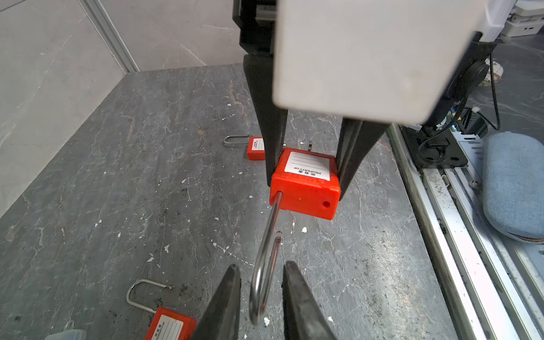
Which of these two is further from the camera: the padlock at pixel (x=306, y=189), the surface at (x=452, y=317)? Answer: That's the surface at (x=452, y=317).
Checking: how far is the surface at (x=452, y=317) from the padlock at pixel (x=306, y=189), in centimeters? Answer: Around 25.5 centimeters, point to point.
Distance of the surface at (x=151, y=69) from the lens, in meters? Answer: Maybe 0.691 meters.
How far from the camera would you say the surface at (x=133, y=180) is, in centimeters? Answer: Close to 39.0 centimeters.
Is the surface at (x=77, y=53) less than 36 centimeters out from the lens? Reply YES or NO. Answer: NO.
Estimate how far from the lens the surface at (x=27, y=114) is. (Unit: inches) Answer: That's 16.5 inches.
